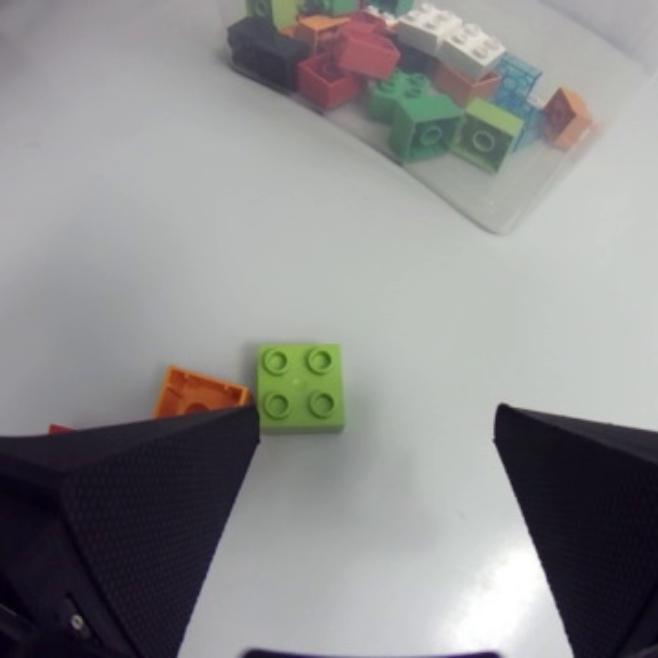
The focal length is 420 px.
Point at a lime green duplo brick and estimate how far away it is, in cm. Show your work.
Position in the image: (298, 368)
Opposite edges: (300, 344), (300, 432)
Apparent size = 432 - 344 = 88 px
True size: about 3.2 cm
Distance = focal length * true size / apparent size = 420 * 3.2 / 88 = 15.3 cm
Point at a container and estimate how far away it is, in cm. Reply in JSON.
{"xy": [600, 44], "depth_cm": 9.9}
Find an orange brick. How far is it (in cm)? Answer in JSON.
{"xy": [192, 393], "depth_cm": 14.1}
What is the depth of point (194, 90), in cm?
23.2
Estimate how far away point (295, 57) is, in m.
0.201
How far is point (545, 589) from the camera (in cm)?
14.1
